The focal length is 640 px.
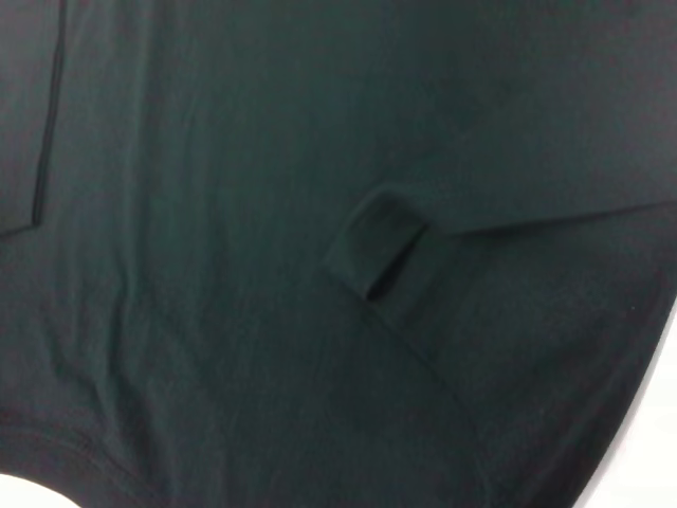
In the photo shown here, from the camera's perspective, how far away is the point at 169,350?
0.30 metres

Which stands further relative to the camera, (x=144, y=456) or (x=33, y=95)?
(x=33, y=95)

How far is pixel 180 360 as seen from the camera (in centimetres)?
29.8

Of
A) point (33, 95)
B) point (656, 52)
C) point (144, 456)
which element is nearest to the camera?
point (656, 52)

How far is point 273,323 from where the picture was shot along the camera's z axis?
281mm

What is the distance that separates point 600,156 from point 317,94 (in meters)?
0.13

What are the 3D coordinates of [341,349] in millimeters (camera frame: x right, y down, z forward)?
(-2, 39, 262)

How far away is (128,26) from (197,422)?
9.17 inches

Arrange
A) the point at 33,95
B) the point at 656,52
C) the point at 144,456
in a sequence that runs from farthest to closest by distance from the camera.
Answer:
the point at 33,95, the point at 144,456, the point at 656,52

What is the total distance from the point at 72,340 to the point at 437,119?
21.8 cm

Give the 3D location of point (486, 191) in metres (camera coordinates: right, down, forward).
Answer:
(0.053, -0.024, 0.244)

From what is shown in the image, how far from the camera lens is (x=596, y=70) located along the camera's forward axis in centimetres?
23.5

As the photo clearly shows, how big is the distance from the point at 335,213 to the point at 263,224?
37mm

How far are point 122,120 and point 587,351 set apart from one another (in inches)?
10.61

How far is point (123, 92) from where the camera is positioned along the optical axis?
1.188 feet

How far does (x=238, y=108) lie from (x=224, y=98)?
1.2cm

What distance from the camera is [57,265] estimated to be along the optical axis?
0.35 meters

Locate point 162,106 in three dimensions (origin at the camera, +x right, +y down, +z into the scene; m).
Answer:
(-0.097, -0.079, 0.342)

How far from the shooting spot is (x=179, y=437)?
28.4cm

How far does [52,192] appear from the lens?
0.37m

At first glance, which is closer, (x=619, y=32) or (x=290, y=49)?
(x=619, y=32)

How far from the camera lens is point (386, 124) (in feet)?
0.89
